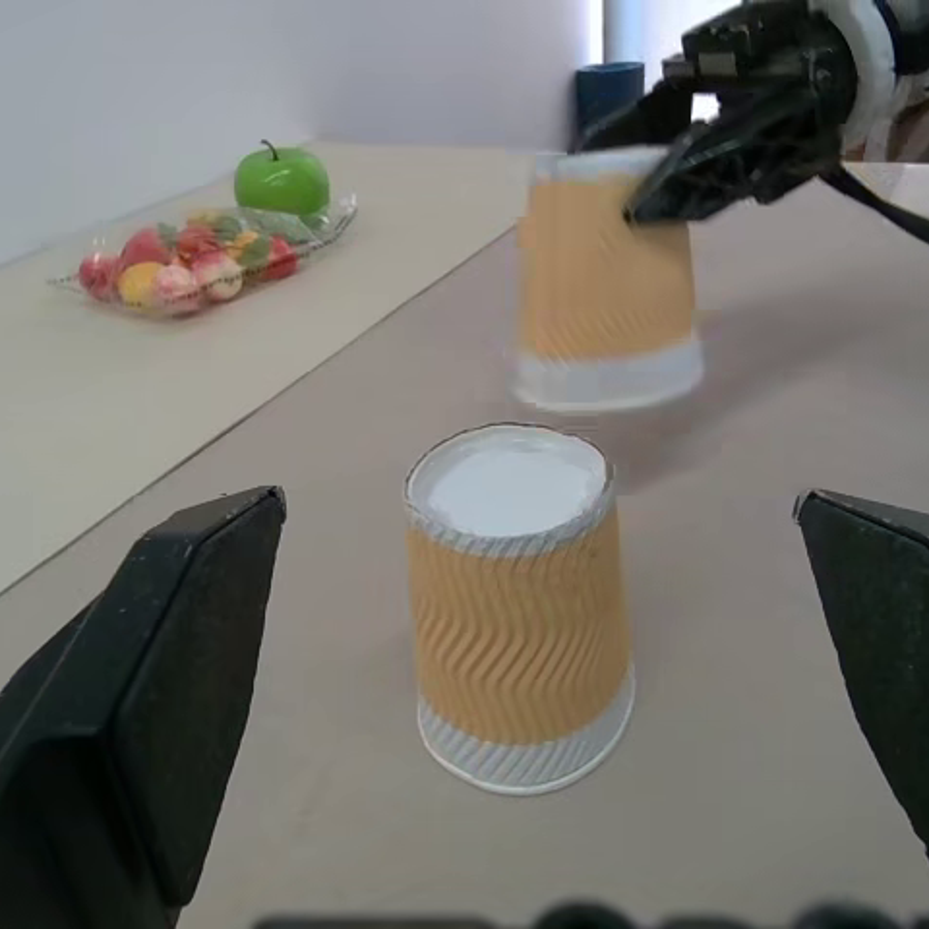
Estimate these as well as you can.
Query: What width must the gripper clear to close on the ribbed yellow-orange paper cup at 523,659?
Options: 1.3 inches | 2.2 inches | 0.8 inches
Result: 2.2 inches
